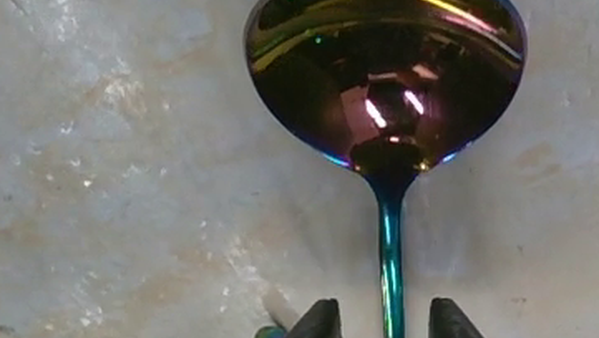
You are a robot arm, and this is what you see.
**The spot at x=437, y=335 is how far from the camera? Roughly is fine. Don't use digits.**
twelve centimetres

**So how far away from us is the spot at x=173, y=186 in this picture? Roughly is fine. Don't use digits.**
fourteen centimetres

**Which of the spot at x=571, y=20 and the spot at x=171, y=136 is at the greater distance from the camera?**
the spot at x=171, y=136

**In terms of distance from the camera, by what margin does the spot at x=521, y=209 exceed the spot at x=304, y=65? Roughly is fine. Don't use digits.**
four centimetres

